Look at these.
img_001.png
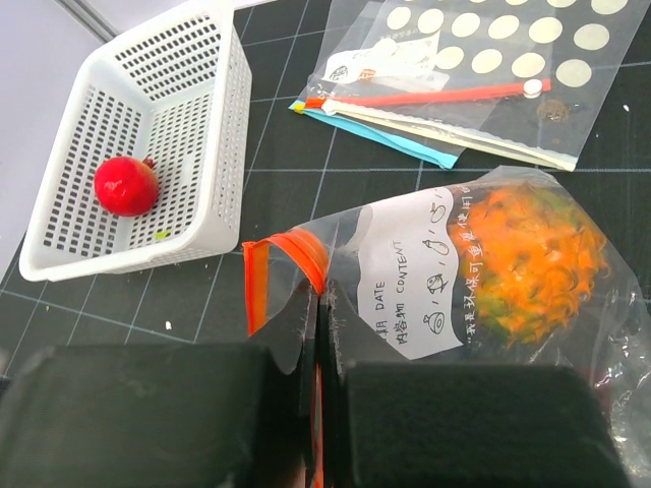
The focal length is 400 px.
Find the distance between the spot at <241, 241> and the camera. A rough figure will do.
460 millimeters.
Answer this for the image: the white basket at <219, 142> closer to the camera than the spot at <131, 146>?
Yes.
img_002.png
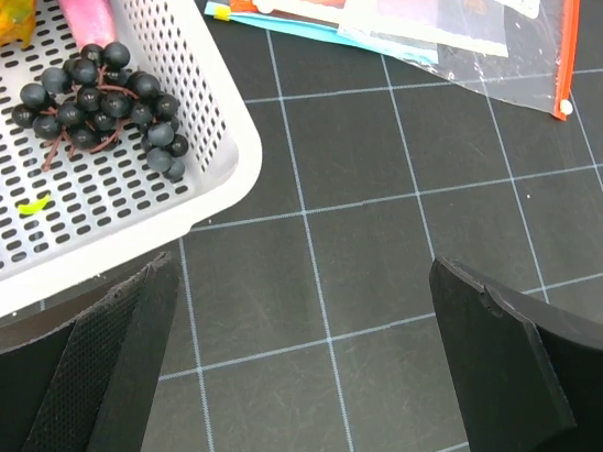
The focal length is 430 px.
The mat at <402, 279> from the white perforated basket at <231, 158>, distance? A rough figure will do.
187 millimeters.
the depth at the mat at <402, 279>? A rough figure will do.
375 millimeters.
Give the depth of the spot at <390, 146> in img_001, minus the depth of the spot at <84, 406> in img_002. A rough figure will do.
335 millimeters.
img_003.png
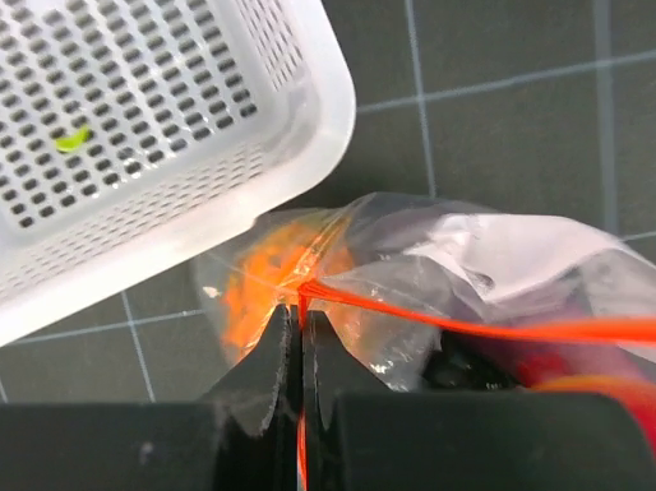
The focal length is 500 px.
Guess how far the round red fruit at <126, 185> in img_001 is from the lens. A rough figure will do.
483 millimeters.
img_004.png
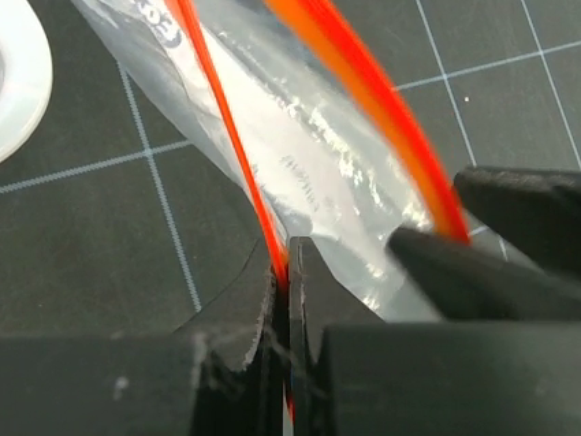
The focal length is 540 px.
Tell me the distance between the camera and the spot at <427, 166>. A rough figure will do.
131 millimeters.
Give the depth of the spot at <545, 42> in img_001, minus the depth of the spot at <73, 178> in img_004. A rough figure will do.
119 millimeters.
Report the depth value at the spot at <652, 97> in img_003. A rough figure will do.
302 millimeters.
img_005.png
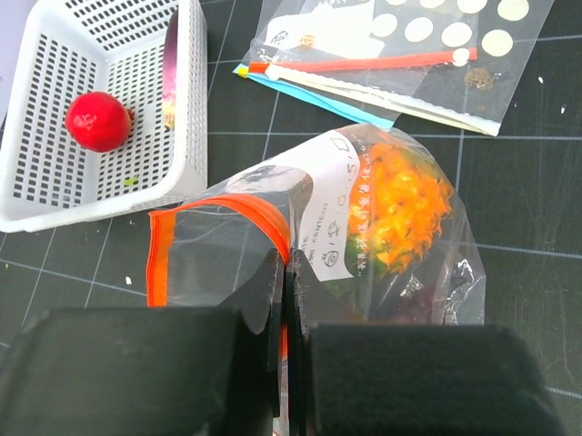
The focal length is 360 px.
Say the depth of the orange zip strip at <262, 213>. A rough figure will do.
135 millimeters.
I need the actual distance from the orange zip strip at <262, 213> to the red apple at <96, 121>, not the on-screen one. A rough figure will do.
407 millimeters.
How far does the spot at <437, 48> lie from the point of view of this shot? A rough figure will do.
380 millimeters.
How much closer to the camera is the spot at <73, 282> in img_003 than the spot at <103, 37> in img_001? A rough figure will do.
572 millimeters.
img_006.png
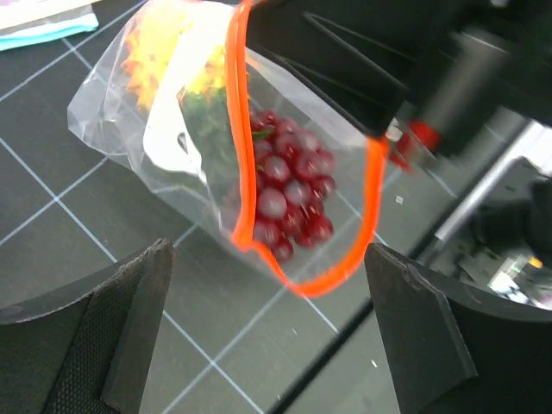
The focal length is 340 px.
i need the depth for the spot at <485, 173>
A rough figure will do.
406 millimeters.
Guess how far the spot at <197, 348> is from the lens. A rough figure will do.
323 millimeters.
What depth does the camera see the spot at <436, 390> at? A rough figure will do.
86 millimeters.
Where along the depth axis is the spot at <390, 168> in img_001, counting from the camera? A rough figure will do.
415 millimeters.
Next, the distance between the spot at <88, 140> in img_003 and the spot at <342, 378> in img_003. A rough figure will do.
272 millimeters.
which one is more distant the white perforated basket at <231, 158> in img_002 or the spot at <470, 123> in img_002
The spot at <470, 123> in img_002.
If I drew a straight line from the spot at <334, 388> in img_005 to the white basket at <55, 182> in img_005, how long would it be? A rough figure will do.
550 millimeters.
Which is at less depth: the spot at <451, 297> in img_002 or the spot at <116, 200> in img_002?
The spot at <451, 297> in img_002.
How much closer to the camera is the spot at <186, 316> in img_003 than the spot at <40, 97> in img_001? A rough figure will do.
382 millimeters.
